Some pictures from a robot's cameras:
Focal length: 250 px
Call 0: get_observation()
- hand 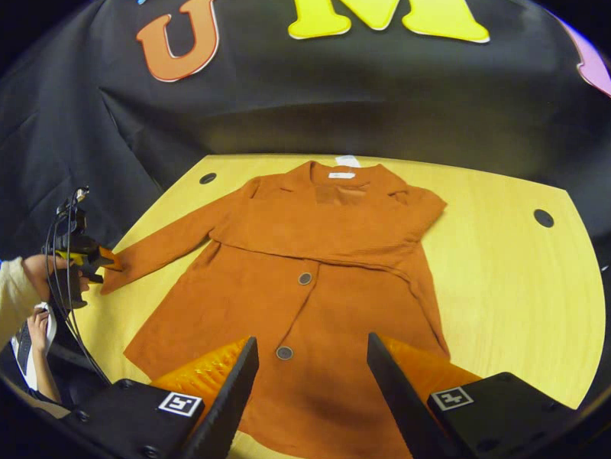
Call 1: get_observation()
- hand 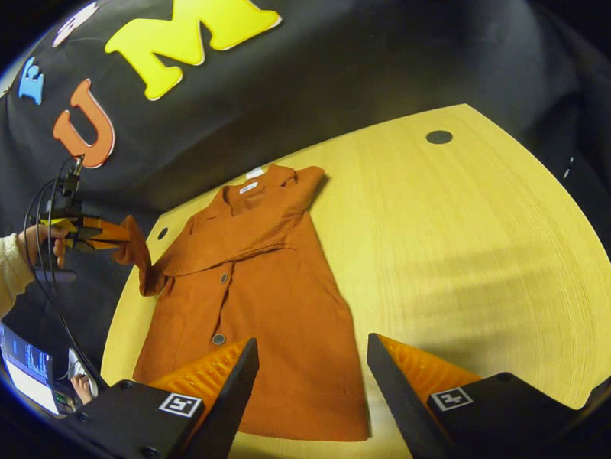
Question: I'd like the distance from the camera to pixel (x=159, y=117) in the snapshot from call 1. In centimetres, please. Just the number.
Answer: 47.0

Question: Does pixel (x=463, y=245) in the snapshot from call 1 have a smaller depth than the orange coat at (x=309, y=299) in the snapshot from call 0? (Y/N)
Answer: Y

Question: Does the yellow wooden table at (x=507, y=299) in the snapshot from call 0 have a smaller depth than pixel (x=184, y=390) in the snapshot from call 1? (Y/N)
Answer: N

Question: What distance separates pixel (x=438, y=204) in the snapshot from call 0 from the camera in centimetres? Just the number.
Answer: 40.3

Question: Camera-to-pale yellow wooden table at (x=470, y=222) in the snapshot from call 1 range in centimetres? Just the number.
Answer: 26.6

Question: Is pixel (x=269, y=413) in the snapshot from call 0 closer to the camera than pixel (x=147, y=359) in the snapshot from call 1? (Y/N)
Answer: Y

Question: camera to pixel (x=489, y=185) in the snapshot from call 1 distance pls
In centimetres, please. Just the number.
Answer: 28.1

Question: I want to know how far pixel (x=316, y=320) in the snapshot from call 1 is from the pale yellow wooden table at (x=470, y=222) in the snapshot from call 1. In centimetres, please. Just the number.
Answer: 24.2

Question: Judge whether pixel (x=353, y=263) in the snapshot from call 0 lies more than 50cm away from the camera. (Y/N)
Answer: N

